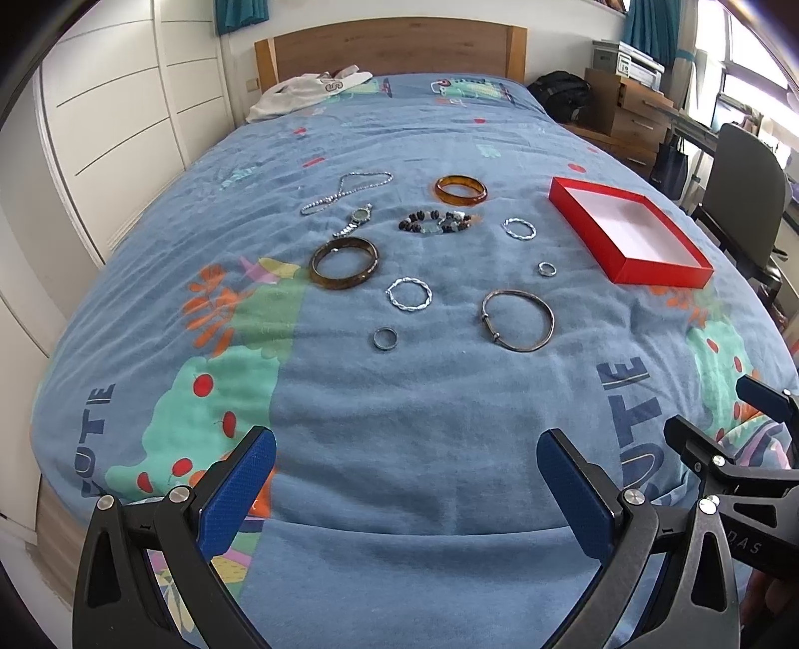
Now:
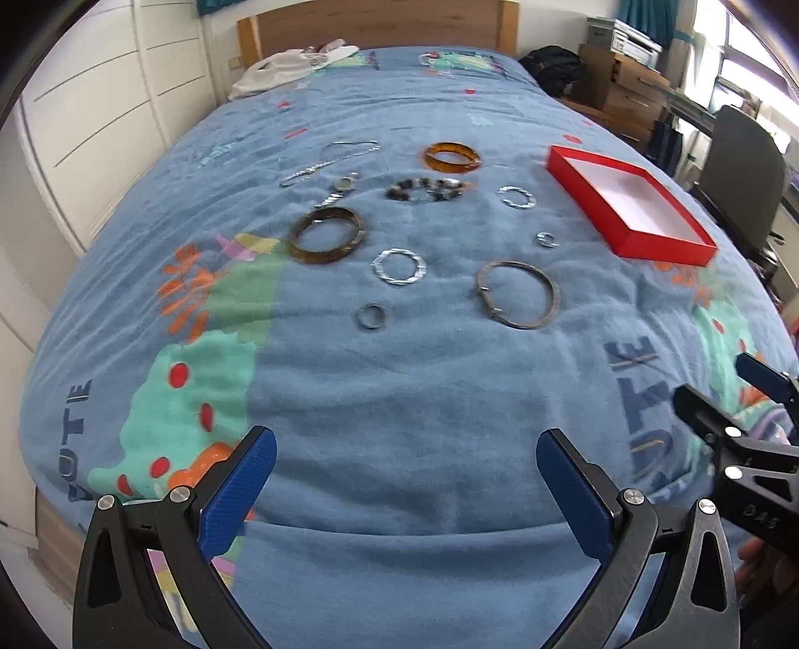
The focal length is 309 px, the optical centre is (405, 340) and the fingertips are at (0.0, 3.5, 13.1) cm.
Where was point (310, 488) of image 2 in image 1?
[327, 490]
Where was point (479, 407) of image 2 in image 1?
[478, 421]
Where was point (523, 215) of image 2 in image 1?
[525, 246]
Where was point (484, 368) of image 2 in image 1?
[485, 386]
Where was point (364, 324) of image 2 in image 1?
[378, 345]
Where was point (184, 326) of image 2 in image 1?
[209, 340]
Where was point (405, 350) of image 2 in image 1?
[414, 369]
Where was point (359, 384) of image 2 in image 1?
[372, 398]
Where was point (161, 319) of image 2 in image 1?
[186, 333]
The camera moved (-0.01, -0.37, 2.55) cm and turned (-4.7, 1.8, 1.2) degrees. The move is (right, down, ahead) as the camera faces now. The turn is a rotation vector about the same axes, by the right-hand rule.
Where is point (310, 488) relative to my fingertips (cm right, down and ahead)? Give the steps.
In image 1: (327, 490)
Lens distortion: large, but it has little effect on this depth
Without the rotation = (327, 490) rotated by (4.7, -1.8, -1.2) degrees = (322, 463)
Shift in y = 463 - 488 = -25 px
Pixels from centre = 463 - 340 = 123 px
Depth = (focal length × move down - pixels from centre × move ahead) / shift = (309 × (-0.37) - 123 × 2.55) / (-25) = (-114.33 - 313.65) / (-25) = -427.98 / (-25) = 17.1 cm
Right of the camera ≈ -6.0 cm
Down from the camera ≈ 9.4 cm
Offset = (right, down, depth) - fingertips = (-6.0, 9.4, 17.1) - (0.0, 3.5, 13.1) = (-6.0, 5.9, 4.0) cm
Would the fingertips close on that exact spot? no
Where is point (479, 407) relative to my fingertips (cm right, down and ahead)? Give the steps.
In image 1: (478, 421)
Lens distortion: small
Without the rotation = (478, 421) rotated by (4.7, -1.8, -1.2) degrees = (468, 393)
Shift in y = 393 - 407 = -14 px
Pixels from centre = 393 - 340 = 53 px
Depth = (focal length × move down - pixels from centre × move ahead) / shift = (309 × (-0.37) - 53 × 2.55) / (-14) = (-114.33 - 135.15) / (-14) = -249.48 / (-14) = 17.8 cm
Right of the camera ≈ 4.4 cm
Down from the camera ≈ 4.0 cm
Offset = (right, down, depth) - fingertips = (4.4, 4.0, 17.8) - (0.0, 3.5, 13.1) = (4.4, 0.5, 4.7) cm
Would the fingertips close on that exact spot? no
